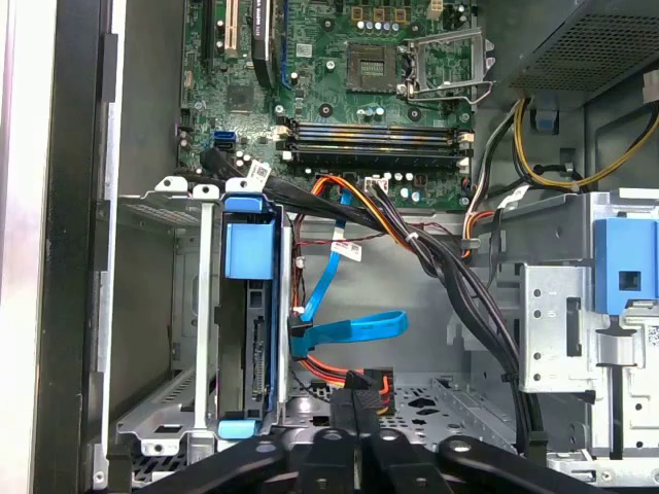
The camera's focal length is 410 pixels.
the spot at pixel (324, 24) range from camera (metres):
0.344
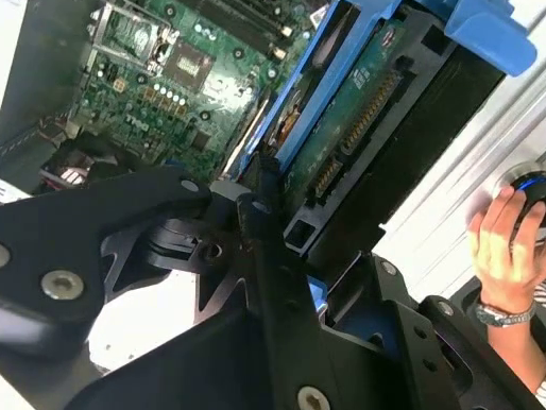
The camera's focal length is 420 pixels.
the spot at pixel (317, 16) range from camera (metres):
0.339
